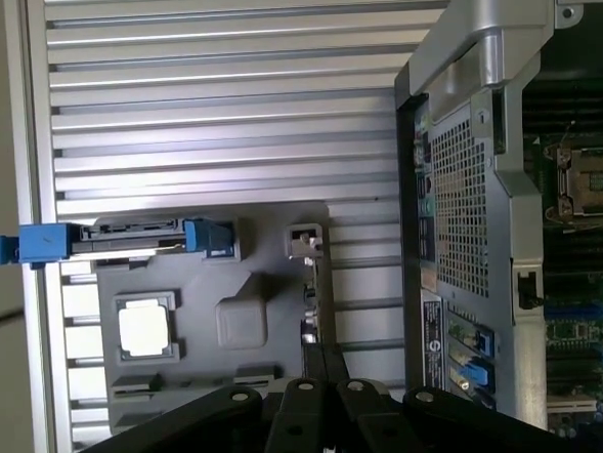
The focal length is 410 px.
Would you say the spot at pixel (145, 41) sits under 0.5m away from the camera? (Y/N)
Y
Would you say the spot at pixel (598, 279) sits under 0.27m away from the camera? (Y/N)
N
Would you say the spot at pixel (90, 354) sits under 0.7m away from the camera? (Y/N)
Y
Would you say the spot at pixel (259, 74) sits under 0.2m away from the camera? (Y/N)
N
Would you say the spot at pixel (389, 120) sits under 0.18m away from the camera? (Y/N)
N
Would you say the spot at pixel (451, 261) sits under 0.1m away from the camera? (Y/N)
N
